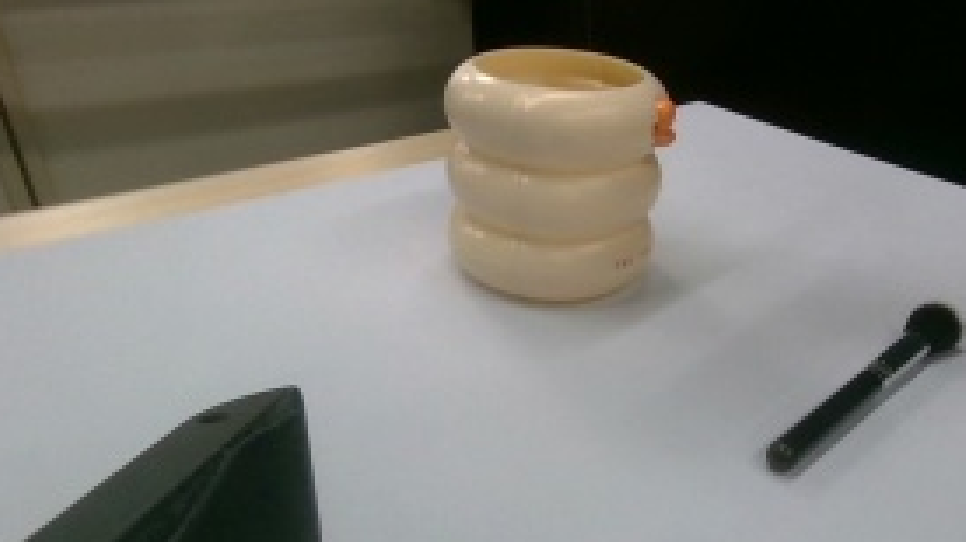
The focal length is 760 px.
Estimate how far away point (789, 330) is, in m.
0.36
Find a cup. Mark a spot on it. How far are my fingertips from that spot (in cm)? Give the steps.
Where the fingertips would meet: pixel (663, 414), depth ≈ 11.4 cm
Cup: pixel (558, 113), depth ≈ 31.1 cm
Ahead = object depth - fingertip depth = 31.1 - 11.4 = 19.7 cm
Right of the fingertips ≈ -2.6 cm
Down from the fingertips ≈ -11.0 cm
Straight-line distance = √(ahead² + right² + down²) = √(19.7² + (-2.6)² + (-11.0)²) = 22.7 cm
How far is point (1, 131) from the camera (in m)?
1.21
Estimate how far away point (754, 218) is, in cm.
47.2
